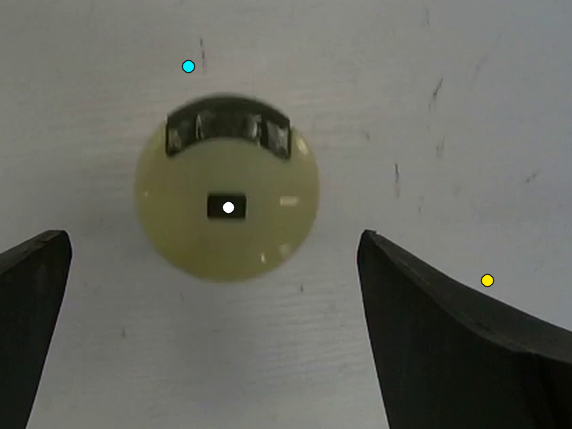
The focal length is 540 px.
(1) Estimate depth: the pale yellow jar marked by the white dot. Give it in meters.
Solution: 0.130
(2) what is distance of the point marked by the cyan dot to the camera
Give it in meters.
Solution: 0.229
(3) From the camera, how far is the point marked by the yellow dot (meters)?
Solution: 0.258
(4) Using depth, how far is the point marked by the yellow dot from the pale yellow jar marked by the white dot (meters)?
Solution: 0.170
